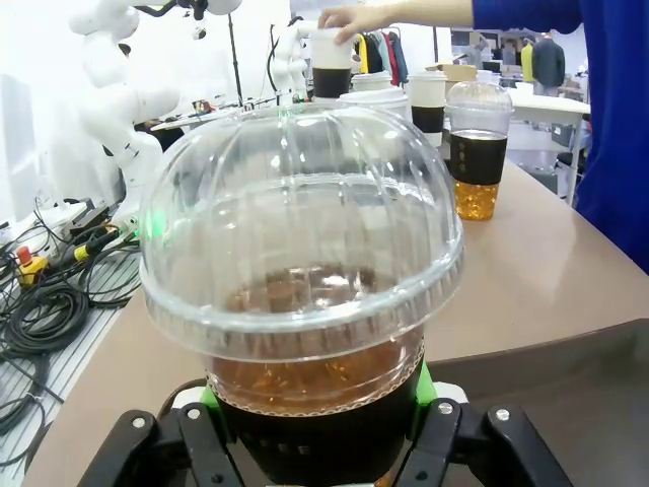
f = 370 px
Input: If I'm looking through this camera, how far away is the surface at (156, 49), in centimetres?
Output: 229.9 centimetres
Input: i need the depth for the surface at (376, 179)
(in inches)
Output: 3.4 inches
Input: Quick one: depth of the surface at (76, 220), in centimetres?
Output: 93.7 centimetres
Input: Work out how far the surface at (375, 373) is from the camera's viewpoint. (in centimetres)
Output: 8.9 centimetres
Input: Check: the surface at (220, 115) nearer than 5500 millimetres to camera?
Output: yep
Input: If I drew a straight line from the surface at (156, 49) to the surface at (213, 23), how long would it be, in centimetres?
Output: 48.5 centimetres
